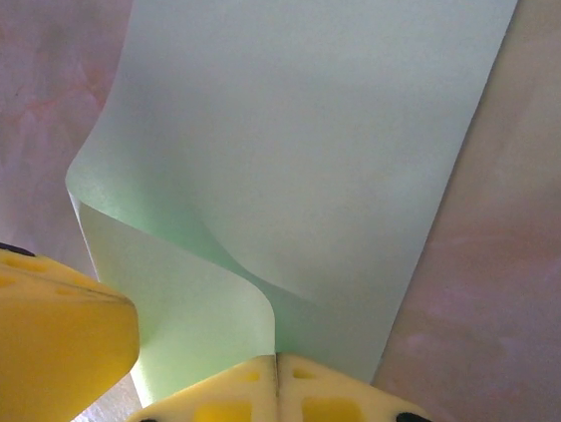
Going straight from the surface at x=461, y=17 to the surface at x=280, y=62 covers 1.5 inches.
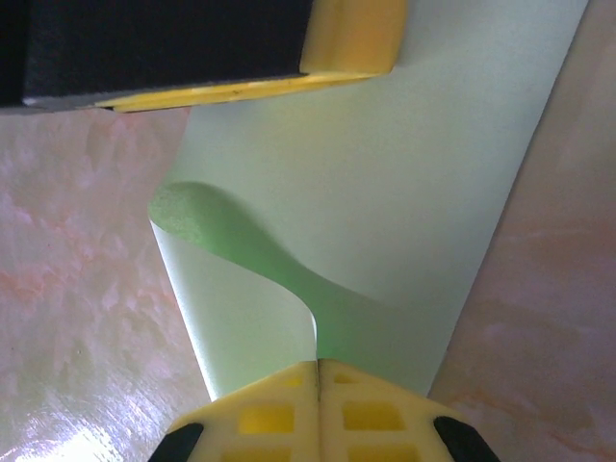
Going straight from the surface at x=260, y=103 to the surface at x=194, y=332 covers 3.1 inches.
